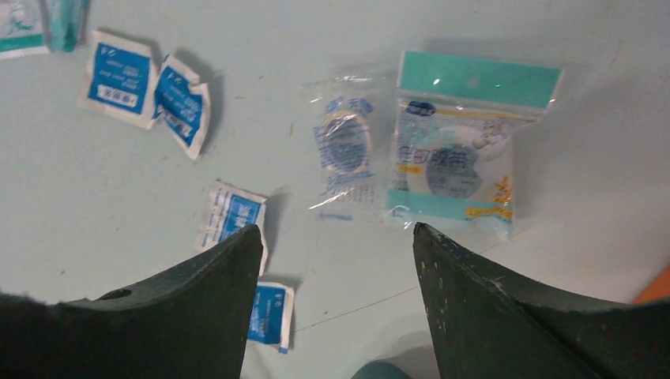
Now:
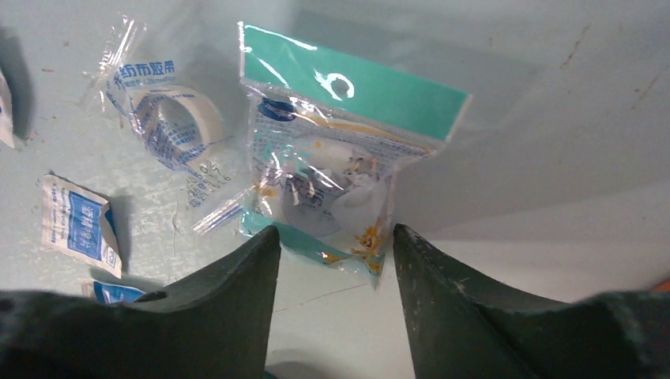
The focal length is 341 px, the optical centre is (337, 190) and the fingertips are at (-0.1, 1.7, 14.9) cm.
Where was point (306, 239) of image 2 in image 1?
[449, 203]
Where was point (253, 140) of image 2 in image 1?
[400, 134]
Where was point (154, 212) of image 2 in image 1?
[304, 207]
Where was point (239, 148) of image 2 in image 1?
[387, 148]
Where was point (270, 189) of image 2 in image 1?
[417, 166]
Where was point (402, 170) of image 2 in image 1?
[520, 133]
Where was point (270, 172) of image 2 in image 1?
[418, 152]
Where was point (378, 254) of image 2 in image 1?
[509, 202]
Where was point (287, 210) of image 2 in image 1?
[431, 181]
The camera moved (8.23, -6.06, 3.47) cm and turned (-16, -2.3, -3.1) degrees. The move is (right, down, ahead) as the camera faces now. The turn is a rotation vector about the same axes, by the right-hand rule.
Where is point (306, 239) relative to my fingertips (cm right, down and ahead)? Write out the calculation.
In image 1: (449, 203)
Lens distortion: small
Corrected for the turn = (449, 203) rotated by (16, 2.3, 3.1) degrees = (469, 112)
Shift in x = 469 - 306 = 163 px
Pixels from centre = 469 - 337 = 132 px
Depth = (focal length * move right - pixels from centre * move ahead) / shift = (341 * 8.23 - 132 * 3.47) / 163 = (2806.43 - 458.04) / 163 = 2348.39 / 163 = 14.4 cm
Right of the camera = (x - centre x) * depth / focal length = (306 - 337) * 14.4 / 341 = -1.3 cm
Down from the camera = (y - centre y) * depth / focal length = (239 - 190) * 14.4 / 341 = 2.1 cm
From the fingertips = (right, down, depth) - fingertips = (-1.3, 2.1, 14.4) - (-0.1, 1.7, 14.9) = (-1.2, 0.4, -0.5) cm
Would closing now pinch that exact spot? yes
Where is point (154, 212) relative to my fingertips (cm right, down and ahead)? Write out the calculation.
In image 1: (304, 207)
Lens distortion: small
Corrected for the turn = (304, 207) rotated by (16, 2.3, 3.1) degrees = (319, 109)
Shift in x = 319 - 154 = 165 px
Pixels from centre = 319 - 337 = -18 px
Depth = (focal length * move right - pixels from centre * move ahead) / shift = (341 * 8.23 - (-18) * 3.47) / 165 = (2806.43 - (-62.46)) / 165 = 2868.89 / 165 = 17.4 cm
Right of the camera = (x - centre x) * depth / focal length = (154 - 337) * 17.4 / 341 = -9.3 cm
Down from the camera = (y - centre y) * depth / focal length = (212 - 190) * 17.4 / 341 = 1.1 cm
From the fingertips = (right, down, depth) - fingertips = (-9.3, 1.1, 17.4) - (-0.1, 1.7, 14.9) = (-9.2, -0.6, 2.5) cm
Would closing now pinch that exact spot? no
